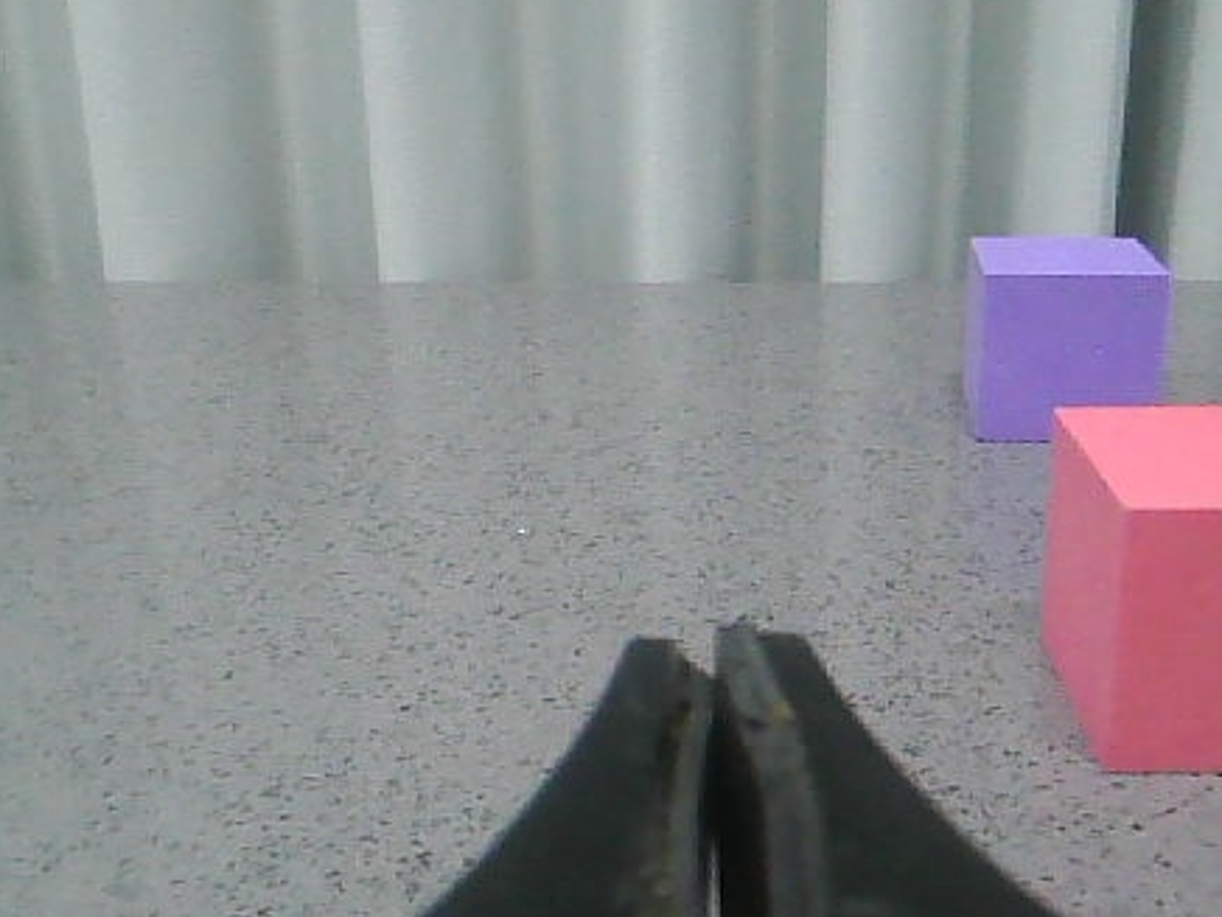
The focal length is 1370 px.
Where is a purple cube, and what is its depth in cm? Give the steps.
Pixel: (1063, 309)
Edge pixels: (968, 337), (1164, 337)
Span in the image = 1164 - 968 = 196 px
True span ~ 6.4 cm
Depth = focal length * true span / span in the image = 1370 * 6.4 / 196 = 44.7 cm
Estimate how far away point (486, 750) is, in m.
0.301
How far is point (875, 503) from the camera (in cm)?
42.9
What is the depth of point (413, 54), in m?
0.685
